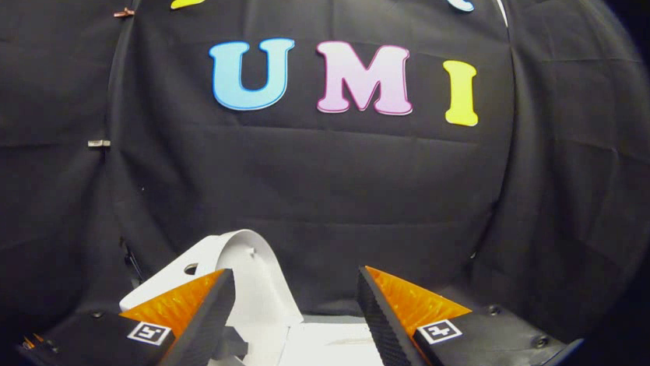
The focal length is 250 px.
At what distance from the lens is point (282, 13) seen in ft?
2.638

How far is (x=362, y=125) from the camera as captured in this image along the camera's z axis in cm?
91.0

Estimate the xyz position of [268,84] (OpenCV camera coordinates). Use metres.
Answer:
(-0.205, -0.417, 0.861)

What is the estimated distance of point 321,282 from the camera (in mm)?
1062

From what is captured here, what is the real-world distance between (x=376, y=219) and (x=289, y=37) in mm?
887

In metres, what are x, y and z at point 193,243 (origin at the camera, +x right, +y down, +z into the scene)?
(-0.576, 0.319, 1.001)

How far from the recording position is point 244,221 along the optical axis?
0.976m

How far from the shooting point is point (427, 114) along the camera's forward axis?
916 millimetres

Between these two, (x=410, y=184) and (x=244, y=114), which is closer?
(x=244, y=114)

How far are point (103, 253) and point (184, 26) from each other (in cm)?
124.1

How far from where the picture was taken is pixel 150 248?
3.161 ft

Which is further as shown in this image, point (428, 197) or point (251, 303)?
point (428, 197)

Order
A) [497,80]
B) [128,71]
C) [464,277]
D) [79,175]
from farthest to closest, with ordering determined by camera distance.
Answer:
1. [464,277]
2. [497,80]
3. [128,71]
4. [79,175]

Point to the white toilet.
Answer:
(332,361)

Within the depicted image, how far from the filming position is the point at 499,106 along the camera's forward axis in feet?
3.014

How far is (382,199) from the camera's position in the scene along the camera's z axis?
3.189 feet

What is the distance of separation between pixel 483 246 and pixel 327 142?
0.996m

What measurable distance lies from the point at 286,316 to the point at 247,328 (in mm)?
199
